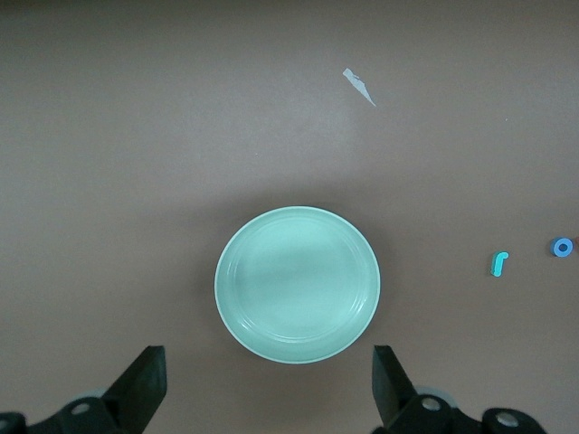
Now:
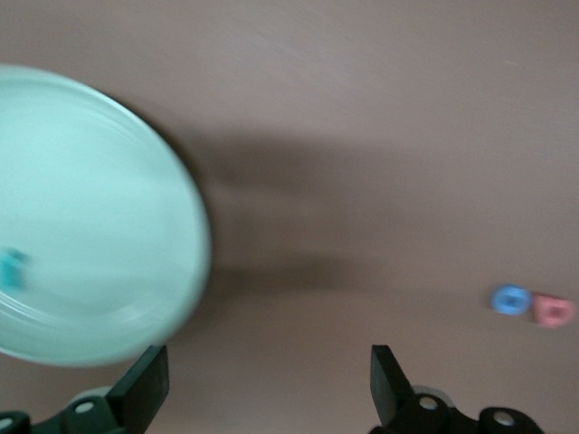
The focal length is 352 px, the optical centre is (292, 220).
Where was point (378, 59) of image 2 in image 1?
[434, 141]
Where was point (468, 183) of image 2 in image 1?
[506, 187]
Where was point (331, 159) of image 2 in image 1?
[425, 200]
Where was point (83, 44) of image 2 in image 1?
[287, 184]
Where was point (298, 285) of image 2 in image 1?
[427, 277]
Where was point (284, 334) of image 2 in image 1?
[428, 310]
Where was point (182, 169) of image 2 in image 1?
[355, 230]
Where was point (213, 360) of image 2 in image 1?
[390, 340]
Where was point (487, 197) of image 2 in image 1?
[521, 191]
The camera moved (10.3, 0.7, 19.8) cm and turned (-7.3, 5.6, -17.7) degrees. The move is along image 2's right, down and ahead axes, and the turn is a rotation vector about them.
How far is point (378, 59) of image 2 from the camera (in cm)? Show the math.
Match in image 1: (434, 141)
Lens distortion: small
With the camera's turn undone = (434, 141) rotated by (7.3, -5.6, 17.7) degrees = (423, 139)
Disparity in y = 139 − 59 = 80 px
Pixels from centre = 139 − 220 = -81 px
Depth = (focal length × move down − pixels from centre × move ahead) ÷ disparity = (352 × 0.7 − (-81) × 19.8) ÷ 80 = (246.4 − (-1603.8)) ÷ 80 = 1850.2 ÷ 80 = 23.1 cm
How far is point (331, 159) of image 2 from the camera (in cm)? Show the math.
Match in image 1: (425, 200)
Lens distortion: small
With the camera's turn undone = (425, 200) rotated by (7.3, -5.6, 17.7) degrees = (395, 192)
Disparity in x = 395 − 331 = 64 px
Pixels from centre = 395 − 292 = 103 px
Depth = (focal length × move right − pixels from centre × move ahead) ÷ disparity = (352 × 10.3 − 103 × 19.8) ÷ 64 = (3625.6 − 2039.4) ÷ 64 = 1586.2 ÷ 64 = 24.8 cm
